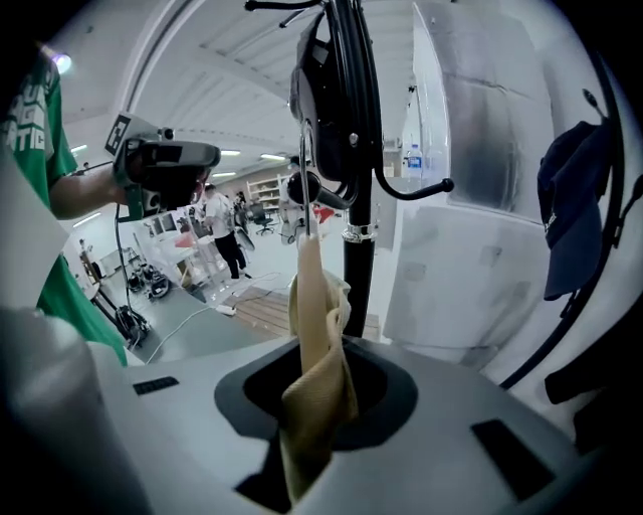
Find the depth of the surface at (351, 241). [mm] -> 217
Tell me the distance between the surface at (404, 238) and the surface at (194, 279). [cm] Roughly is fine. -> 305
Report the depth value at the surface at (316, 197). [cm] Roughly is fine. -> 9
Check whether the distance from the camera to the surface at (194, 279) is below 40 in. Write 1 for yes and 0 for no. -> 0
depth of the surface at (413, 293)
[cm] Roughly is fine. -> 40
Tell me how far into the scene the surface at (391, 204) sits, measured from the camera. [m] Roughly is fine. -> 0.76
